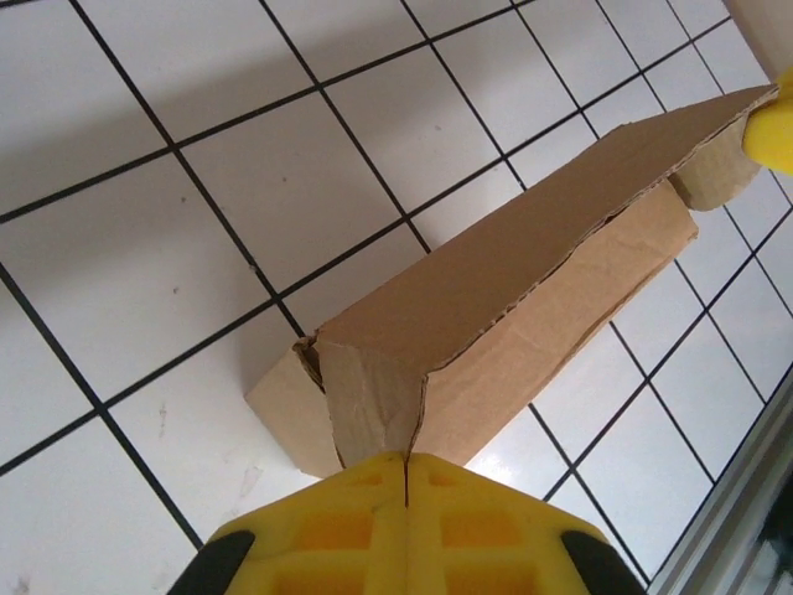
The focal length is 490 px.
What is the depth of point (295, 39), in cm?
31.1
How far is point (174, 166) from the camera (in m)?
0.27
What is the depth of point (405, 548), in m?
0.06
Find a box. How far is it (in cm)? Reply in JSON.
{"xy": [428, 365], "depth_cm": 8.2}
